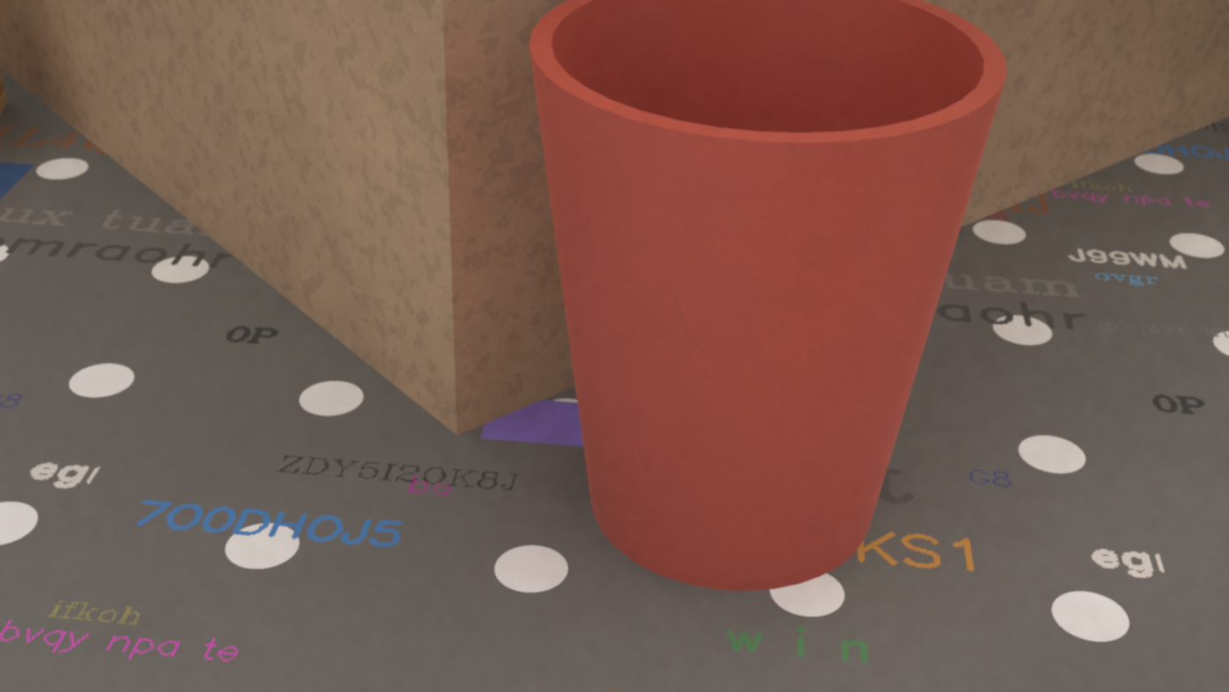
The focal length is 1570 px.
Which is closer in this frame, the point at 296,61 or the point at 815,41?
the point at 815,41

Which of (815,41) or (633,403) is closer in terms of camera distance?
(633,403)

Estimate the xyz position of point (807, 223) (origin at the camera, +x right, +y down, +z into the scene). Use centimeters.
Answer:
(2.4, -1.5, 19.8)

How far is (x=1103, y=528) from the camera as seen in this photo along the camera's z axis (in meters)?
0.255

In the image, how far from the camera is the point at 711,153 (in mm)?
193

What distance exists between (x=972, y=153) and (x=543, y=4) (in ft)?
0.246

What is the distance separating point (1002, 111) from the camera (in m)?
0.338

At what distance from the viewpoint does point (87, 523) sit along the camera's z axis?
0.250 meters

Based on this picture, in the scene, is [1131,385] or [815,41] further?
[1131,385]

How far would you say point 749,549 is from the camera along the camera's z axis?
0.234 metres

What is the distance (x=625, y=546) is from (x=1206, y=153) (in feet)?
0.705

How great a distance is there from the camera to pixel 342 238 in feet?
0.932

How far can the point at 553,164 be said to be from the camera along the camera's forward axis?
8.50 inches

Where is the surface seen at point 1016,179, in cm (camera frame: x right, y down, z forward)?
(9.0, -3.7, 35.3)

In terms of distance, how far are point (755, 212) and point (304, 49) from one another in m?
0.110

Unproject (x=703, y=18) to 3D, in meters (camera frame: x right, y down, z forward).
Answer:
(0.014, -0.051, 0.245)

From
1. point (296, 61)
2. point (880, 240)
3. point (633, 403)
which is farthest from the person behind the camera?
point (296, 61)

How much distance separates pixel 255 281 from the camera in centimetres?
31.8

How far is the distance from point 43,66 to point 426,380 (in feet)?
0.555

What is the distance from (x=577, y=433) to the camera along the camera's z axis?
0.275 metres

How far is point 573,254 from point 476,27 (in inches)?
1.69

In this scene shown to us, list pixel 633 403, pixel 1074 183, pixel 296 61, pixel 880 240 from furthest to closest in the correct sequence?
pixel 1074 183 → pixel 296 61 → pixel 633 403 → pixel 880 240

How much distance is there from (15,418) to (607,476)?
0.109 metres
